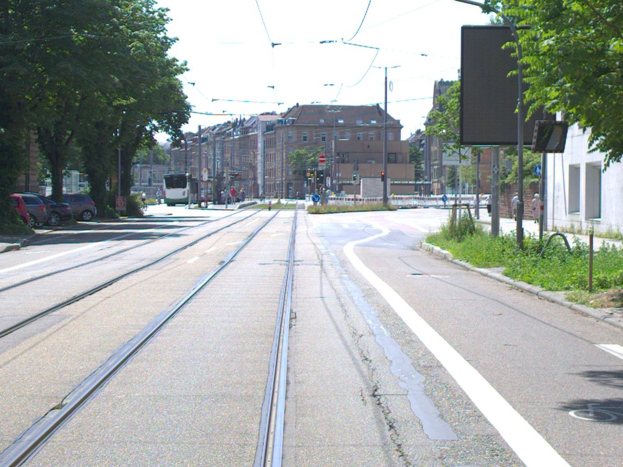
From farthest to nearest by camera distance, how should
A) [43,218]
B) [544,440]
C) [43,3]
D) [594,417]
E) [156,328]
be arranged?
1. [43,218]
2. [43,3]
3. [156,328]
4. [594,417]
5. [544,440]

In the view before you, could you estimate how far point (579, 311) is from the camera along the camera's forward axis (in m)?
22.0

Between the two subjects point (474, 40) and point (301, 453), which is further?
point (474, 40)

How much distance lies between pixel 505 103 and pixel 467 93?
284 inches

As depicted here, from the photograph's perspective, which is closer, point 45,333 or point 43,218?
point 45,333

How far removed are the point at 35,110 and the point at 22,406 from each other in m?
49.9

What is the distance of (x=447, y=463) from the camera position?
917 cm

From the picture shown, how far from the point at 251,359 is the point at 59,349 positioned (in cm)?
203

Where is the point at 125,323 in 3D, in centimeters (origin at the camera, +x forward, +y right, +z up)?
(1902, -222, -106)

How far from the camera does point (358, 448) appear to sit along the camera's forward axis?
9.73 meters

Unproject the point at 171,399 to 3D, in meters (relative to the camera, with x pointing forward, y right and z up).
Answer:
(11.94, -1.05, -1.24)

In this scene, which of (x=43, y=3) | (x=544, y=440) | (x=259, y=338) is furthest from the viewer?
(x=43, y=3)

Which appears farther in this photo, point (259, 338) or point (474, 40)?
point (474, 40)

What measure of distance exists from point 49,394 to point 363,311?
30.1 ft

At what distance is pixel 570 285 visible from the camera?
83.5 ft

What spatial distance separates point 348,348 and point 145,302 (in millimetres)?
6988

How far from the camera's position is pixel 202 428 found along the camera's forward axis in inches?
413

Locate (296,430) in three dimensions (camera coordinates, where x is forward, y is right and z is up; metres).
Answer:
(10.44, -0.10, -1.28)

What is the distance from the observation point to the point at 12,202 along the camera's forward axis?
60482 millimetres

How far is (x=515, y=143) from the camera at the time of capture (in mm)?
41233

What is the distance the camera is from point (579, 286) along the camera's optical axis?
25292mm

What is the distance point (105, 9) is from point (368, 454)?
49.0 metres

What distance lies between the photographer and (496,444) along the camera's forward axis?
9.82 metres
